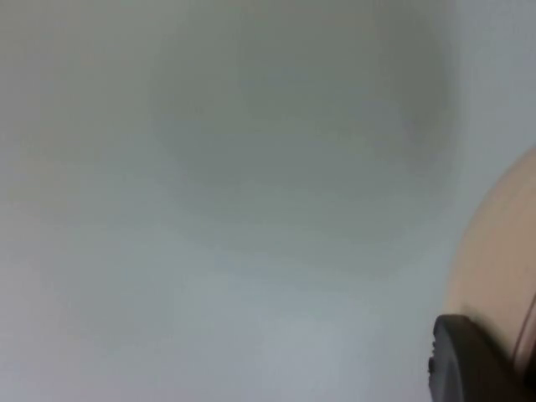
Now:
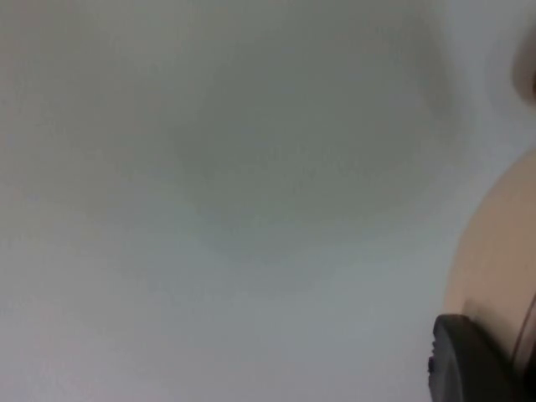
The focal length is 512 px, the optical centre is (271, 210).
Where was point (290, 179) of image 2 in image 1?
[352, 360]
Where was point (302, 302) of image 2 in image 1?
out of view
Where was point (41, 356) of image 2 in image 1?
out of view
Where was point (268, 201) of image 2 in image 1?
[327, 379]
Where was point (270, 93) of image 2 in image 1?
[354, 275]
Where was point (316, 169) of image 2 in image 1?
[377, 353]
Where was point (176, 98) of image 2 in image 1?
[267, 266]
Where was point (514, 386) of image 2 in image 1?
on the gripper
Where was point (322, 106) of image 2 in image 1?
[396, 295]
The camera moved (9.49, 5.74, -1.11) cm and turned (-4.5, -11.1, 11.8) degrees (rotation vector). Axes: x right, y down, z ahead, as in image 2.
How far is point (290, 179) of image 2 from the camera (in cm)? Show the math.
In image 1: (352, 360)
Lens distortion: small
With the camera's turn undone = (352, 360) rotated by (4.5, 11.1, -11.8) degrees = (482, 294)
Parallax in x = 482 - 290 = 192 px
Pixels from centre = 482 - 271 = 211 px
Depth = (focal length * move right - pixels from centre * move ahead) / parallax = (512 * 9.49 - 211 * (-1.11)) / 192 = (4858.88 - (-234.21)) / 192 = 5093.09 / 192 = 26.5 cm
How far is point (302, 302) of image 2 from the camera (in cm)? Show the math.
In image 1: out of view, so can't triangulate
Estimated depth ≈ 27.9 cm
